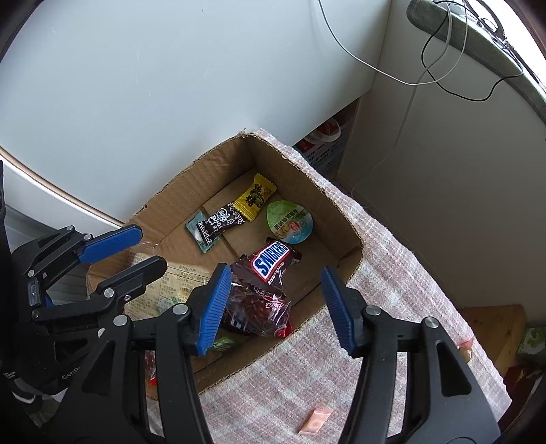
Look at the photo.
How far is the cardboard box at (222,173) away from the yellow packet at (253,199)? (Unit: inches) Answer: 1.8 in
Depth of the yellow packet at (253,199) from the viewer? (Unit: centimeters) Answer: 22.6 cm
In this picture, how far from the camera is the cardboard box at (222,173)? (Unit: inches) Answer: 9.0 in
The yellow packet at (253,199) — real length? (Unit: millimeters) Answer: 48 mm
